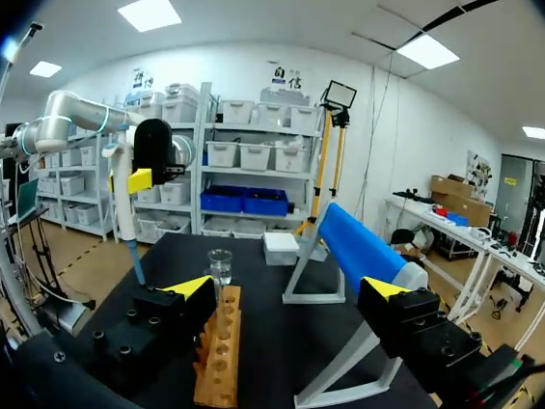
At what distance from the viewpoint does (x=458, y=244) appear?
2.08 meters

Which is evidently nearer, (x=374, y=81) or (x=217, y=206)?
(x=217, y=206)

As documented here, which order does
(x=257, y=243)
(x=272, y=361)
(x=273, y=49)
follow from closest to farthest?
(x=272, y=361), (x=257, y=243), (x=273, y=49)

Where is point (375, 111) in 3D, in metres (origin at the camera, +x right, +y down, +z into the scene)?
(1.371, -1.276, 2.295)

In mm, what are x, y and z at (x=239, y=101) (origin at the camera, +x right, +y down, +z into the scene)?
(-317, -947, 1701)

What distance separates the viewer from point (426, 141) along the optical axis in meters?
2.42

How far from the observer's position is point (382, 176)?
8.266 feet

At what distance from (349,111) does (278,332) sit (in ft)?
8.53

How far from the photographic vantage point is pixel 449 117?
7.626ft

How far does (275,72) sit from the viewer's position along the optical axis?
84.17 inches

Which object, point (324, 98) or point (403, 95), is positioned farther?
point (403, 95)

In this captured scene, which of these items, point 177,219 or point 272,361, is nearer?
point 272,361

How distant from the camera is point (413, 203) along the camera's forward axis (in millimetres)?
1919

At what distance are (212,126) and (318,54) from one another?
5.634 ft

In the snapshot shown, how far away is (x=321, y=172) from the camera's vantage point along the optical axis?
179.5cm

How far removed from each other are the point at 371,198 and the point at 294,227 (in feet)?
3.83

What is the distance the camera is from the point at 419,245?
84.76 inches

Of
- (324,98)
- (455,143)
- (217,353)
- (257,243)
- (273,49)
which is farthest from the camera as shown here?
(455,143)

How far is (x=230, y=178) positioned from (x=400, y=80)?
289.5 centimetres

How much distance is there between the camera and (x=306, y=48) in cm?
206.5

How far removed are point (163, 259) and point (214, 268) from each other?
9.17 inches

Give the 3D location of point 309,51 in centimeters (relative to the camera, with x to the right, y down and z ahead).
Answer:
(43.1, -200.0, 207.8)

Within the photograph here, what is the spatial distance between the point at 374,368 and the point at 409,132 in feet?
10.29
